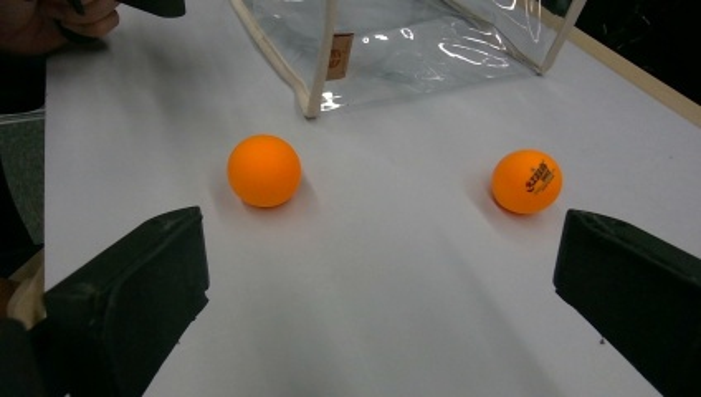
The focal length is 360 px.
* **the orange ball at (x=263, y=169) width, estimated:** 3.7 centimetres
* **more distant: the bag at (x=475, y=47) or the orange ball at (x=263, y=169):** the bag
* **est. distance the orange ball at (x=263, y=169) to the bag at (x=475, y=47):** 28.0 centimetres
